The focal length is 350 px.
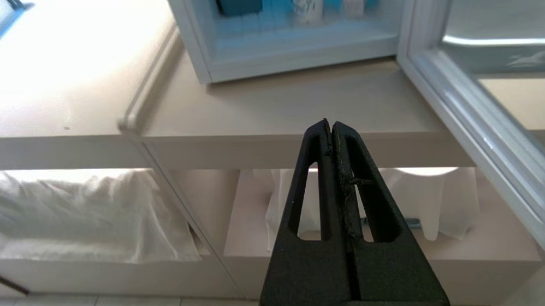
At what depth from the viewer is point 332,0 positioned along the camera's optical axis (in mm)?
648

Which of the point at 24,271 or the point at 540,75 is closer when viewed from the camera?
the point at 540,75

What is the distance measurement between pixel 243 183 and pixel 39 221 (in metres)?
0.584

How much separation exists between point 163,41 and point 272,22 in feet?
0.715

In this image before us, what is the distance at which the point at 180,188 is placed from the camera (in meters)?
0.736

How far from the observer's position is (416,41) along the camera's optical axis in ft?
1.697

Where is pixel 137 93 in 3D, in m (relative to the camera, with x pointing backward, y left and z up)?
(-0.614, 0.224, 0.100)

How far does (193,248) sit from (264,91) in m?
0.557

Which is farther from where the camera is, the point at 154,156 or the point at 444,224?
the point at 444,224

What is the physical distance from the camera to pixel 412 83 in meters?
0.574

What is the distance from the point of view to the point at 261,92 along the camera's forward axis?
2.015 ft

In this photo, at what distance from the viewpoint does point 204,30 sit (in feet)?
1.877

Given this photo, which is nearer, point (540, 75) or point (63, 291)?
point (540, 75)

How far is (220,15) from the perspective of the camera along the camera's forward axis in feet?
2.216

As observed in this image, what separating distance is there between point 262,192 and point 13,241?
738mm

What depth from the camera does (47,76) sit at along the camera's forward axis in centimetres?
73.9

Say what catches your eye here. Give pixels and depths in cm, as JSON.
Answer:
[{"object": "open door", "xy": [497, 136], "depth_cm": 39.2}, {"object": "fridge", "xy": [191, 37], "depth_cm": 55.9}]

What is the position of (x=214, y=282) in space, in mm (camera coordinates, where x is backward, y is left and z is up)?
(-1147, 182, -410)
